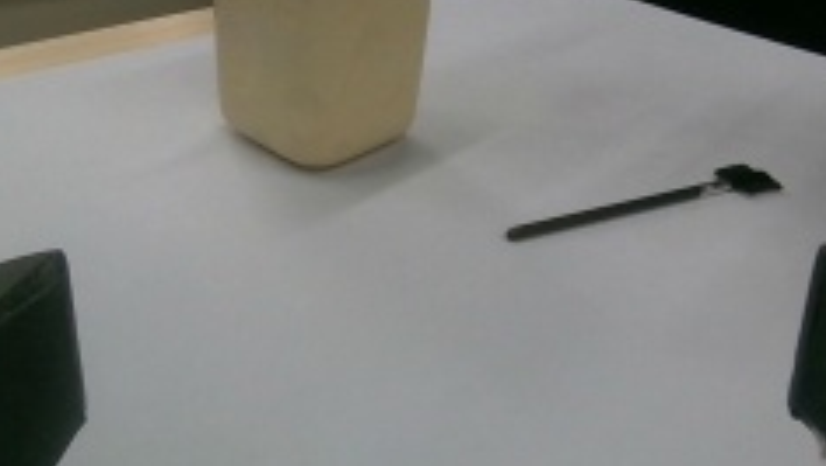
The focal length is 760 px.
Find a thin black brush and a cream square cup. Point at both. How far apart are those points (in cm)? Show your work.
Thin black brush: at (638, 204), depth ~ 36.1 cm
Cream square cup: at (320, 26), depth ~ 32.2 cm
Offset in the image plane ~ 16.7 cm
Depth offset = 36.1 - 32.2 = 3.9 cm
Distance = sqrt(offset in the image plane**2 + depth offset**2) = sqrt(16.7**2 + 3.9**2) = 17.1 cm
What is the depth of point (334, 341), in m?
0.270
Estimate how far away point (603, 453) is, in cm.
23.6
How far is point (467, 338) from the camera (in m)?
0.276
